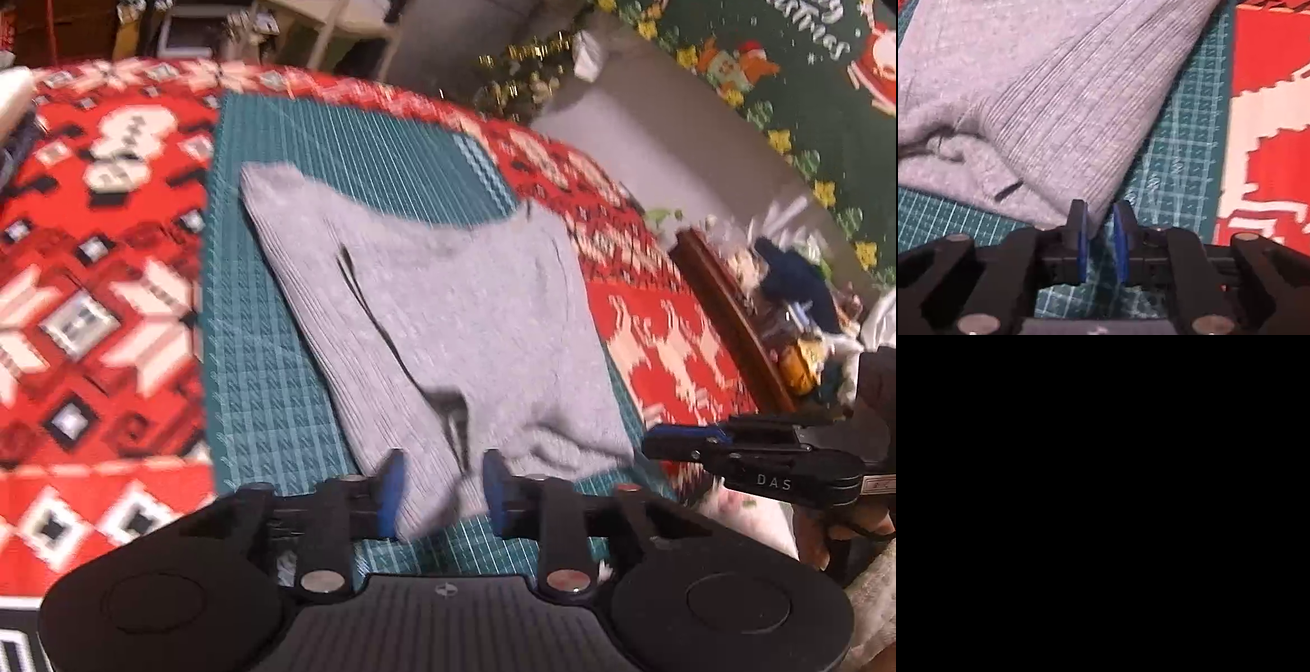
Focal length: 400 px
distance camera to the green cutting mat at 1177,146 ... 20.9 cm.
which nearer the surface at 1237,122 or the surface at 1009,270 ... The surface at 1009,270.
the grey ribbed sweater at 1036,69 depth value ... 22.4 cm.
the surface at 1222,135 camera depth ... 20.6 cm.
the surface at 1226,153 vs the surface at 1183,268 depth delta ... 12.3 cm.
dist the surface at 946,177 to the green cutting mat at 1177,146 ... 13.1 cm.
